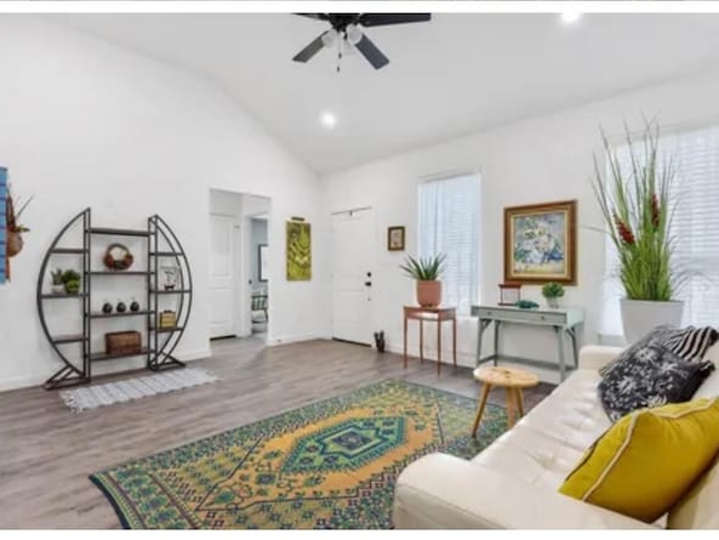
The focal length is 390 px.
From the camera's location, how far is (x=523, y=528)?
861 millimetres

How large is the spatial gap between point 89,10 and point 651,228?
5.12 metres

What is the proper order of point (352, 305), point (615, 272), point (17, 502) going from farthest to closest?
1. point (352, 305)
2. point (615, 272)
3. point (17, 502)

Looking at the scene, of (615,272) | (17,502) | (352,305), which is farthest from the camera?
(352,305)

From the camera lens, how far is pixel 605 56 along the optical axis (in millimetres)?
3110

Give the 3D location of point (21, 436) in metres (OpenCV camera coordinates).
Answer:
(-2.27, 1.12, 2.70)

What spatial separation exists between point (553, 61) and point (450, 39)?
2.93ft

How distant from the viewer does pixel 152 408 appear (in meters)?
3.23

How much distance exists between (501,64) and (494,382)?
9.25ft

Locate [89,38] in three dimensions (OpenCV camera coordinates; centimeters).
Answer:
(-280, -240, 415)

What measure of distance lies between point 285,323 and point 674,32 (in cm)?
528

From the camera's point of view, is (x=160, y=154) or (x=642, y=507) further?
(x=160, y=154)

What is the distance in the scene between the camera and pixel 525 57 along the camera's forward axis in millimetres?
3344

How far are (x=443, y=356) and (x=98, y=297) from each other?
393 cm

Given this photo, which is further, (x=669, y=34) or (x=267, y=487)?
(x=669, y=34)

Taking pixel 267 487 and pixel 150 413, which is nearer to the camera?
pixel 267 487

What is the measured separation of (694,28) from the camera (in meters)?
2.75

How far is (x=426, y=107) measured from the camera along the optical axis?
431cm

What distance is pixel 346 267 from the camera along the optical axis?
611 cm

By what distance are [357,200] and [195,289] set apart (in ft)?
8.33

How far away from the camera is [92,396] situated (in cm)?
352

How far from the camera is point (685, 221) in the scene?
3.12 metres

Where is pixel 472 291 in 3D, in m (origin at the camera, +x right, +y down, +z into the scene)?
(1.31, 0.25, 4.53)
